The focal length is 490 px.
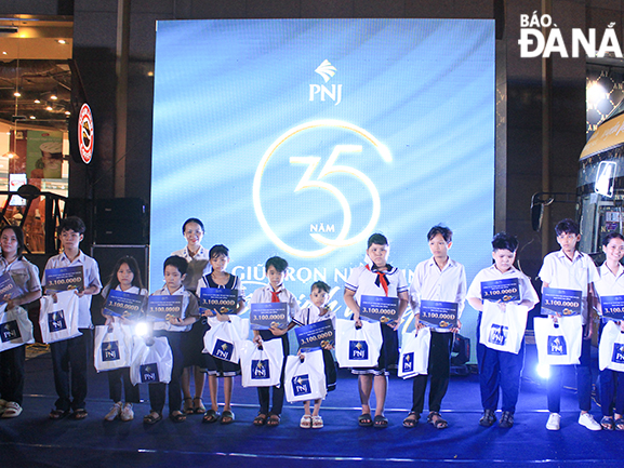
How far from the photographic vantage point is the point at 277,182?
20.1 feet

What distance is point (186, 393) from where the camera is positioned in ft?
13.8

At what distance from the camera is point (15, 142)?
9.38 m

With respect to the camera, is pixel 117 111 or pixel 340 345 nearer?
pixel 340 345

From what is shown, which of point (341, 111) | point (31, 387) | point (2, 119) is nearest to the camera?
point (31, 387)

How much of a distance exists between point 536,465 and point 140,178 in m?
6.23

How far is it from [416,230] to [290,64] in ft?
8.57

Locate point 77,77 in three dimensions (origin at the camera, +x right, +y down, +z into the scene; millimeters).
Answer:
(-3245, -2172, 6944)

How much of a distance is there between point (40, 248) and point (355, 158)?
217 inches

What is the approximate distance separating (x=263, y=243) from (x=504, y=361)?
10.6ft

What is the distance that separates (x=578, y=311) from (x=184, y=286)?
3233 mm

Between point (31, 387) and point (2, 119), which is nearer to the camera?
point (31, 387)

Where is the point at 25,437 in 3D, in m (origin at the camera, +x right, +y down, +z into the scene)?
(-2.07, 1.47, 3.65)

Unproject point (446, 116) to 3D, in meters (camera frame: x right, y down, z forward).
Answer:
(1.65, -1.45, 6.01)

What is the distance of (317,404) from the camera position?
3919 mm

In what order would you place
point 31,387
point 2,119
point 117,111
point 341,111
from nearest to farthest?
point 31,387, point 341,111, point 117,111, point 2,119

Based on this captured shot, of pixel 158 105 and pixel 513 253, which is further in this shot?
pixel 158 105

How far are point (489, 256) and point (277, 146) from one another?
292cm

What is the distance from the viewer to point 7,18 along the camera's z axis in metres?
8.02

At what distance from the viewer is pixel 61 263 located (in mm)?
4132

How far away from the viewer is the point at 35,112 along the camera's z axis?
9386 millimetres

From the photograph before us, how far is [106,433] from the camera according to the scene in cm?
373

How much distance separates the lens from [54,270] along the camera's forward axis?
4.03 metres
